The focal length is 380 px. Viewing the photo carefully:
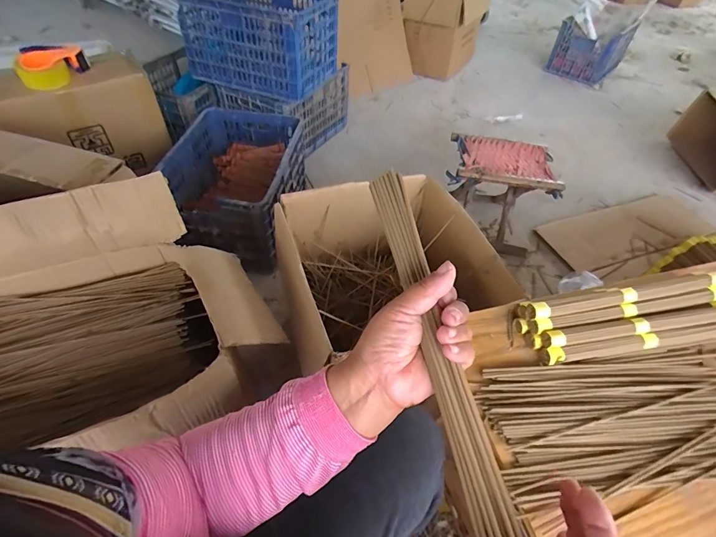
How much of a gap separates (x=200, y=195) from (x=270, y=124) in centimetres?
36.7

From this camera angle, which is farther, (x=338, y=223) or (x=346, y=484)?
(x=338, y=223)

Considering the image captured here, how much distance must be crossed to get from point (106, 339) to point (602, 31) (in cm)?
281.7

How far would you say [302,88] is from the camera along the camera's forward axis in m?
1.290

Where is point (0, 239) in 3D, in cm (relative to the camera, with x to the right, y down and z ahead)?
(-57.5, -4.6, 60.9)

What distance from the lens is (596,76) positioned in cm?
213.1

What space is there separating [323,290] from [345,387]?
0.576 meters

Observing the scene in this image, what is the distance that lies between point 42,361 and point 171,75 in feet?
4.473

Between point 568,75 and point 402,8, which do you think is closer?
point 402,8

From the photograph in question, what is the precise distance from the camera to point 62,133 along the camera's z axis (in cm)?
115.4

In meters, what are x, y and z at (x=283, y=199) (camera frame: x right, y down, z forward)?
(-0.155, -0.144, 0.784)

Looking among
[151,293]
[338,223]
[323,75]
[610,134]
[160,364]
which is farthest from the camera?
[610,134]

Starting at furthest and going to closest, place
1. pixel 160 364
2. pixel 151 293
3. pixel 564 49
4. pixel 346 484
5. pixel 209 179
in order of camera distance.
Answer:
pixel 564 49, pixel 209 179, pixel 151 293, pixel 160 364, pixel 346 484

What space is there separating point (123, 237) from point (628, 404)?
817 mm

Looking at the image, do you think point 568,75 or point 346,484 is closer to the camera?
point 346,484

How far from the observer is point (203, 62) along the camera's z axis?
4.317 ft

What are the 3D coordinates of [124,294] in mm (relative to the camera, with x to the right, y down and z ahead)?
(-428, 48, 695)

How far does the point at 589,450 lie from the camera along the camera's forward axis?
434mm

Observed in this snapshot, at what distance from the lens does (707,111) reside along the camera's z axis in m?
1.571

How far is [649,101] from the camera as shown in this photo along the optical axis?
2008 mm

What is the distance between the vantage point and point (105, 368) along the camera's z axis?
0.613 meters

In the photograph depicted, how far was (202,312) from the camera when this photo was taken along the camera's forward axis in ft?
2.254

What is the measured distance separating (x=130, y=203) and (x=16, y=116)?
2.493 feet
